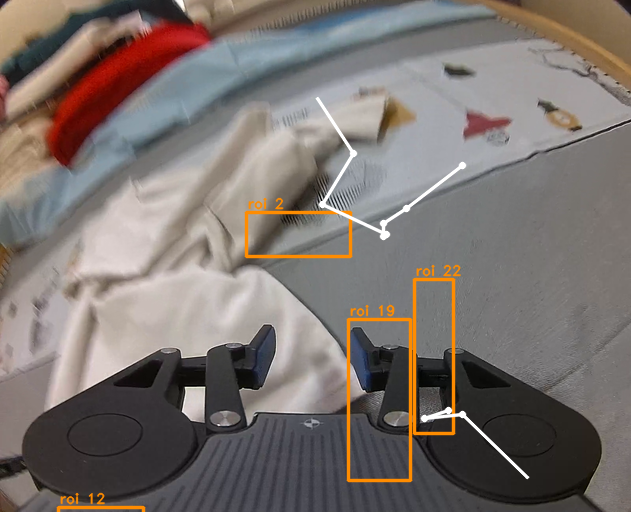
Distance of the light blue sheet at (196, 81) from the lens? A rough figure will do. About 556 millimetres
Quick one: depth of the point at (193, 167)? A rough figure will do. About 453 millimetres
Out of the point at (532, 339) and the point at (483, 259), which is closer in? The point at (532, 339)
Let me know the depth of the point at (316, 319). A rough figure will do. About 225 millimetres
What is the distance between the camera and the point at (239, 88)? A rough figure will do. About 558 millimetres
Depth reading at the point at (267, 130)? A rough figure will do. About 326 millimetres
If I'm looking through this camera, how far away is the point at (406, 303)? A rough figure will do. About 222 millimetres
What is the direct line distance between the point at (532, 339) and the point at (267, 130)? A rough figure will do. About 343 millimetres
